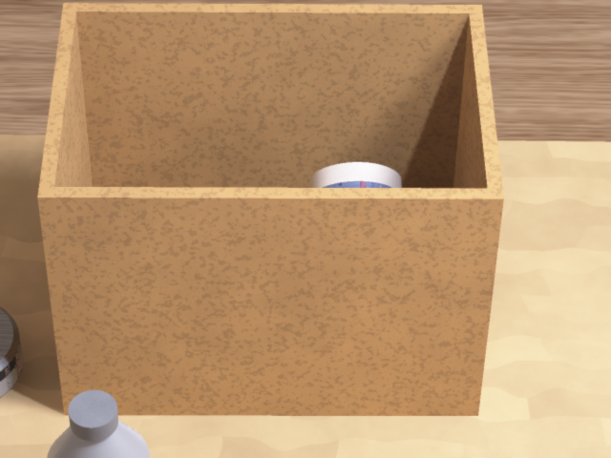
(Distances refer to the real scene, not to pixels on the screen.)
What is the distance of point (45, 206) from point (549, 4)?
163.5 centimetres

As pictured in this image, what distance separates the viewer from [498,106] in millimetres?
2600

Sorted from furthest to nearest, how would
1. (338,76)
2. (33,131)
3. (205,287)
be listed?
(33,131), (338,76), (205,287)

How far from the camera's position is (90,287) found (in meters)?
1.293

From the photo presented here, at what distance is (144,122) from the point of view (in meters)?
1.442

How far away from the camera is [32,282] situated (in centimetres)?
148.1

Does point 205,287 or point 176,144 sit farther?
point 176,144

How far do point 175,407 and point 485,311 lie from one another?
240 mm

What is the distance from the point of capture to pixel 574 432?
1.382m

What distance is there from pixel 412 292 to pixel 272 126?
0.703ft

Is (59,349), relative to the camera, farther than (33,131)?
No

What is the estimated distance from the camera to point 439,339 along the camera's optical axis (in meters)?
1.332

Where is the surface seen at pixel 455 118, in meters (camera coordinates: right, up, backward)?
(0.113, 0.083, -1.441)

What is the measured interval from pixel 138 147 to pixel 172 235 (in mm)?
217

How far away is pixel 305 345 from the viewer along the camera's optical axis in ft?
4.383

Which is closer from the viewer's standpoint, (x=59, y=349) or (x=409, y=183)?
(x=59, y=349)

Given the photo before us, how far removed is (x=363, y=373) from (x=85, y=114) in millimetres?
289

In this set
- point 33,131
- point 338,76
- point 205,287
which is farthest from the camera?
point 33,131

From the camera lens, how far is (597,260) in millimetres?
1504

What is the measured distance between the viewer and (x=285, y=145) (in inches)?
57.47

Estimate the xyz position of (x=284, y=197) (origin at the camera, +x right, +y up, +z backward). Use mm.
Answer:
(-14, 20, -1234)

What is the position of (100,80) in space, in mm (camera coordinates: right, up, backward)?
(-151, 109, -1413)

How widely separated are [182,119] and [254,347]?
20.3cm
